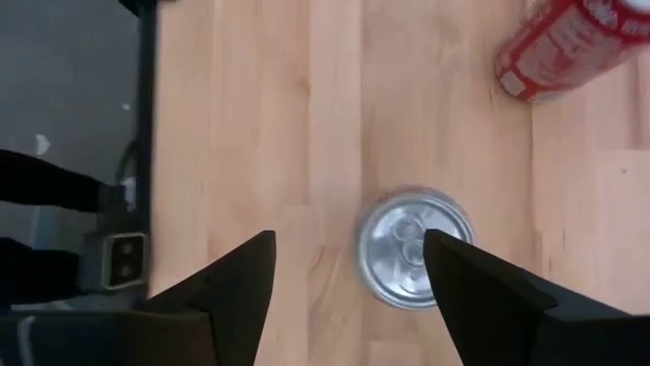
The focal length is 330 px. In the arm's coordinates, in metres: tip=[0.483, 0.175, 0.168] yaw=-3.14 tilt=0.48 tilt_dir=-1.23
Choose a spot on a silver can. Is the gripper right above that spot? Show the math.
Silver can: at (415, 247)
Going straight down, the gripper lands at: (361, 233)
Offset right in the image ≈ 0.025 m
Offset up in the image ≈ -0.006 m
Image right, in the arm's axes = (cos(yaw), sin(yaw)) = (cos(-3.14), sin(-3.14)) = (-1.000, -0.002)
Image up, in the arm's axes = (-sin(yaw), cos(yaw)) = (0.002, -1.000)
Move = offset right × image right + offset up × image up = 0.025 × (-1.000, -0.002) + (-0.006) × (0.002, -1.000) = (-0.025, 0.006) m
New position = tip + move = (0.483, 0.175) + (-0.025, 0.006) = (0.458, 0.181) m
Length of the move = √((-0.025)² + 0.006²) = 0.026 m
Lined up (within 0.02 m)? 0.026 ≥ 0.02, so no
